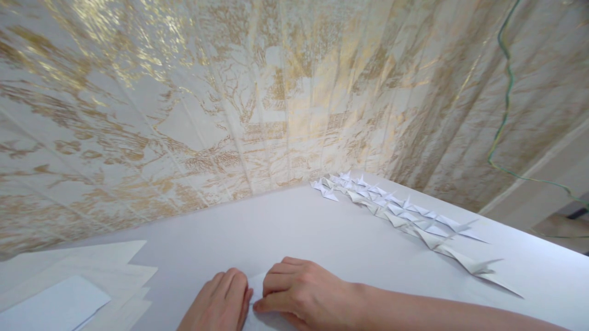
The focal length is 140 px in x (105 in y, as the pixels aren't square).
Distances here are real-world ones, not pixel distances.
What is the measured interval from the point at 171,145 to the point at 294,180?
0.368 metres

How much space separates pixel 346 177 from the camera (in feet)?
1.886

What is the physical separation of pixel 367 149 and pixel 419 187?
0.601 metres

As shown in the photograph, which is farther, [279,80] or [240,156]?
[240,156]

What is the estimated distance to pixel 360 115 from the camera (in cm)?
49.0

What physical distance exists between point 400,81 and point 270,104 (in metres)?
0.505

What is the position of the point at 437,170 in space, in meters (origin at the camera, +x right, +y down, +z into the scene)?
(0.783, 0.020, 0.792)

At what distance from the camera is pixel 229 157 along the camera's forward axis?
0.351 meters

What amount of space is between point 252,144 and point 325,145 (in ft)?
0.814

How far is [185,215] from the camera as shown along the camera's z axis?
1.325 feet

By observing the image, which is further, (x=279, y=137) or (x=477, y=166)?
(x=477, y=166)

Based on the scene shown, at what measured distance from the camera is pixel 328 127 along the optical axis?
0.443 m

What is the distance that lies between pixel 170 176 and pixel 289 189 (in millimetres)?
338

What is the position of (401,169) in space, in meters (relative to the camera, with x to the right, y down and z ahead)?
(0.646, 0.017, 0.868)

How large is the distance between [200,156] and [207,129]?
0.079 meters

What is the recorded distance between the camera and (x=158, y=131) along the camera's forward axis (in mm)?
265

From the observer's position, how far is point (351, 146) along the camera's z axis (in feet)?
1.870

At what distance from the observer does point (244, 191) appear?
17.79 inches

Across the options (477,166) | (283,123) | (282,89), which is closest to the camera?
(282,89)

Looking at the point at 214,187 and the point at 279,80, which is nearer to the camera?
the point at 279,80

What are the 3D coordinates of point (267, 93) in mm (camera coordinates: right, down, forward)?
(-57, -207, 303)

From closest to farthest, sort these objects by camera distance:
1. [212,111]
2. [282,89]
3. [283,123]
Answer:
[212,111] < [282,89] < [283,123]

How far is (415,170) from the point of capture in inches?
35.08
